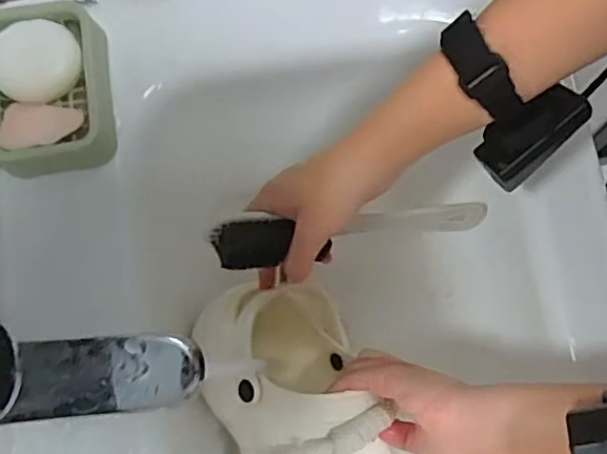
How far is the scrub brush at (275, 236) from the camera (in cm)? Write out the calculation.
Edge pixels: (210, 243), (483, 219)
True span parallel to the image plane ≈ 20.3 cm
Apparent span = √((483 − 210)² + (243 − 219)²) = 274 px
Focal length ≈ 610 px
Depth = focal length × true span / apparent span = 610 × 20.3 / 274 = 45.2 cm
